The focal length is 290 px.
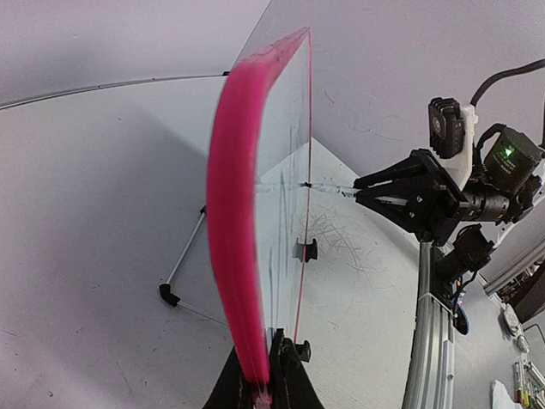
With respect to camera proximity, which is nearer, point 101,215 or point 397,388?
point 101,215

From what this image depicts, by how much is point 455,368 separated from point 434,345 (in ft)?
0.260

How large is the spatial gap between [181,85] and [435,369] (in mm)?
752

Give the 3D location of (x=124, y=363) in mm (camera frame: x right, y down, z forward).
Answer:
(-127, 137, 204)

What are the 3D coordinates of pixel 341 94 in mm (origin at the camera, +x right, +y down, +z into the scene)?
(185, -294, 731)

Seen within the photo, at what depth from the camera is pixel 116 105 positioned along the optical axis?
435mm

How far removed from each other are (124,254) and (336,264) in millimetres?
313

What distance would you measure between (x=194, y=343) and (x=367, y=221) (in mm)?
464

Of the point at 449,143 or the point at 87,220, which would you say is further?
the point at 87,220

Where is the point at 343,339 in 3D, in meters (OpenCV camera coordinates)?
(0.094, 0.178, 0.351)

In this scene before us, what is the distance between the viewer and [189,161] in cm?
43.7

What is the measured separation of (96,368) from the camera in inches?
7.38

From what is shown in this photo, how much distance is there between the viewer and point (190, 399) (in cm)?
21.2

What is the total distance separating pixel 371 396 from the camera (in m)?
0.303

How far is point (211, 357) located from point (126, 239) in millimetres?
154

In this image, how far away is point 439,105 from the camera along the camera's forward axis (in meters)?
0.219

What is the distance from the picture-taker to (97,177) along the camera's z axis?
1.053ft

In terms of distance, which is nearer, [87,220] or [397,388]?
[87,220]

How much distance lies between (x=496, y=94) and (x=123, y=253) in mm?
828

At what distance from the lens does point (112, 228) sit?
0.289m

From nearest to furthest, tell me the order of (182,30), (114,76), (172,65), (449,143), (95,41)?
(449,143)
(95,41)
(114,76)
(182,30)
(172,65)

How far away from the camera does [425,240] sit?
0.277 metres

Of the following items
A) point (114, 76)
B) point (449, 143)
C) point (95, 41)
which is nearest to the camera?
point (449, 143)
